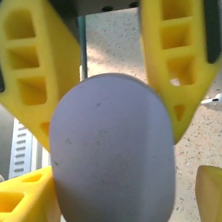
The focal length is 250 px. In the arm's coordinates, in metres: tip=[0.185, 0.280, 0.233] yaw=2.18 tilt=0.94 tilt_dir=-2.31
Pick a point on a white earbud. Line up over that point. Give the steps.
White earbud: pixel (215, 100)
Spot straight below the gripper: (130, 178)
Gap right in the image ≈ 0.051 m
Gap up in the image ≈ 0.110 m
Image right, in the arm's axes = (cos(yaw), sin(yaw)) = (cos(2.18), sin(2.18)) = (-0.572, 0.820)
Image up, in the arm's axes = (-sin(yaw), cos(yaw)) = (-0.820, -0.572)
Move = gap right × image right + gap up × image up = 0.051 × (-0.572, 0.820) + 0.110 × (-0.820, -0.572) = (-0.119, -0.021) m
New position = tip + move = (0.185, 0.280) + (-0.119, -0.021) = (0.066, 0.259) m
Length of the move = √((-0.119)² + (-0.021)²) = 0.121 m
Already lined up (within 0.02 m)? 0.121 ≥ 0.02, so no
